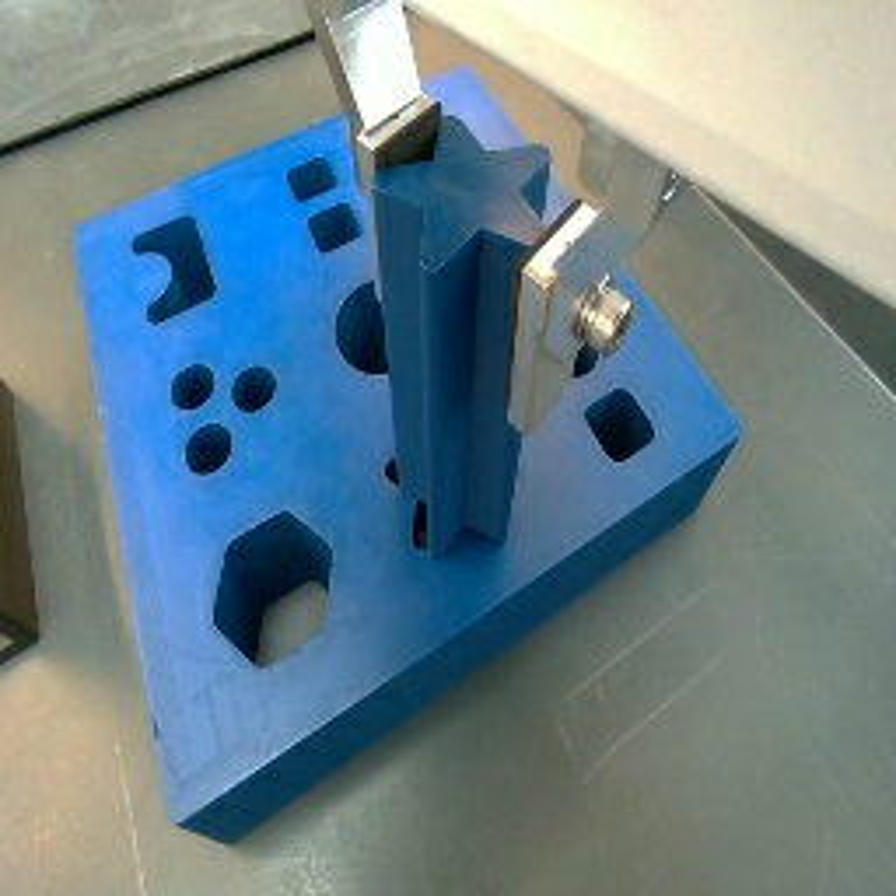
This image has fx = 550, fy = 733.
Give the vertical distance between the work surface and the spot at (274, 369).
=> 50 mm
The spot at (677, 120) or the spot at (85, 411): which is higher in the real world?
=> the spot at (677, 120)
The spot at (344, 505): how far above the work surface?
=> 50 mm
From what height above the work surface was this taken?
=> 230 mm
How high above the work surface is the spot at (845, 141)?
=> 192 mm
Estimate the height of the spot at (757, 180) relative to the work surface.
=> 186 mm
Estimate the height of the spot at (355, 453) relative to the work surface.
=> 50 mm
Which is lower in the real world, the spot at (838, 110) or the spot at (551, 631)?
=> the spot at (551, 631)
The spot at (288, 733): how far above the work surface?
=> 49 mm
